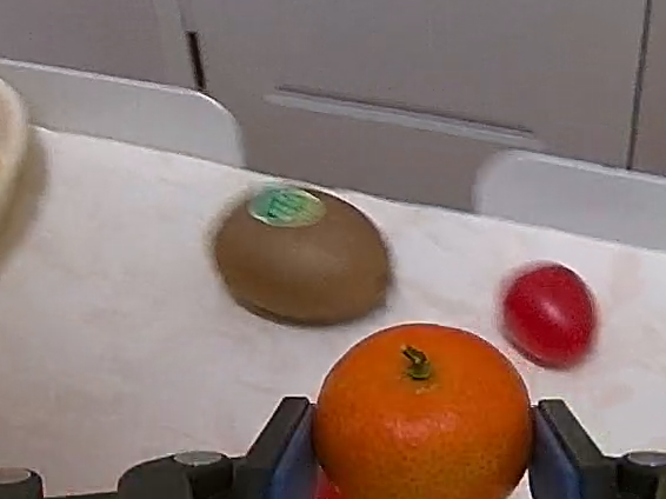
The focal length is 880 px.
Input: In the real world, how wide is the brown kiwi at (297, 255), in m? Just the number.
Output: 0.062
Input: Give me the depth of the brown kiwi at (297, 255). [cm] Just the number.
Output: 28.0
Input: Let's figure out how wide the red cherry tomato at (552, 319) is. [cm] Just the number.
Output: 3.0
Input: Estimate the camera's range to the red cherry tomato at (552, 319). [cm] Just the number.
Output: 26.9
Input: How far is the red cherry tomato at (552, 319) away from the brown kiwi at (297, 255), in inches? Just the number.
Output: 3.3
